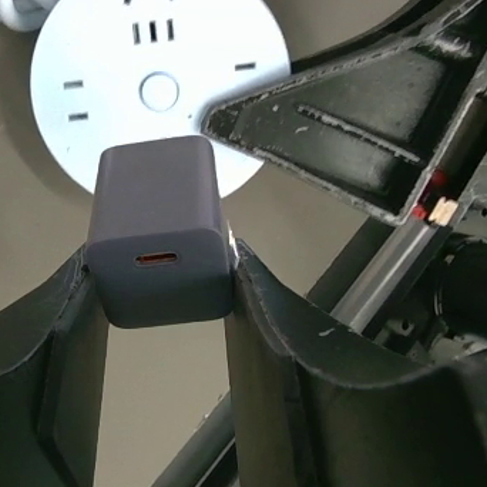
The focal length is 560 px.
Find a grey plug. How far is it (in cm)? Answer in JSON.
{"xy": [155, 205], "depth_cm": 11.4}
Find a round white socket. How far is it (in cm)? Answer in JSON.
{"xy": [153, 54], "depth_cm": 21.3}
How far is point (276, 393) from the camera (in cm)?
7.5
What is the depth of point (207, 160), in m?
0.127
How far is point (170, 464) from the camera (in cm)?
29.0
